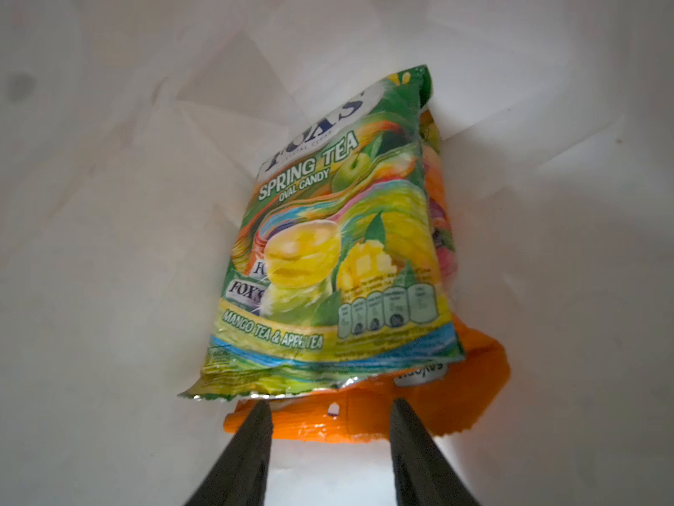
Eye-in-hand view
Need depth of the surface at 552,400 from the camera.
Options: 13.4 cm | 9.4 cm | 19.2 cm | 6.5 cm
13.4 cm
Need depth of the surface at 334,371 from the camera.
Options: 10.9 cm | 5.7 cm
10.9 cm
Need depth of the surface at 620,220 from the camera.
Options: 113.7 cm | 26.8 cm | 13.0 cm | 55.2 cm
13.0 cm
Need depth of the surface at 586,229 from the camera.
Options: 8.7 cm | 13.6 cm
13.6 cm
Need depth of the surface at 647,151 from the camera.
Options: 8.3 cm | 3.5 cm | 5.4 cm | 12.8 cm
12.8 cm
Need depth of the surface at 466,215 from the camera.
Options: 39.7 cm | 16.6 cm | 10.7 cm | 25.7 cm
16.6 cm
